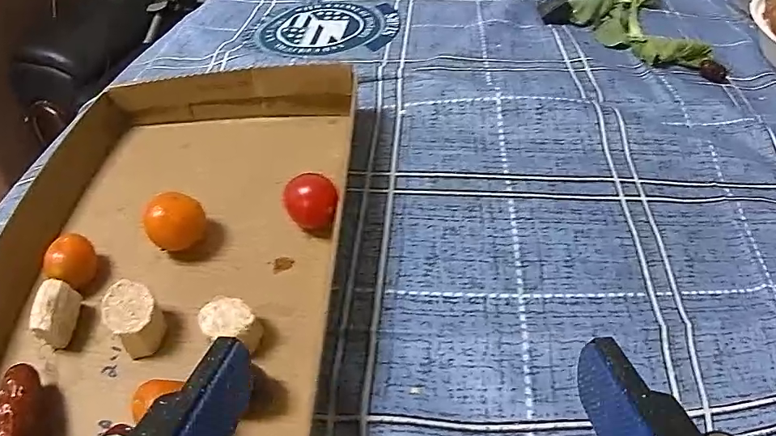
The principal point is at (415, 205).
Tell me the coordinates of the dark red date in the camera's frame of reference, where the axes are x right, y down, z forward, in centimetres.
(-18.0, 9.1, 15.6)
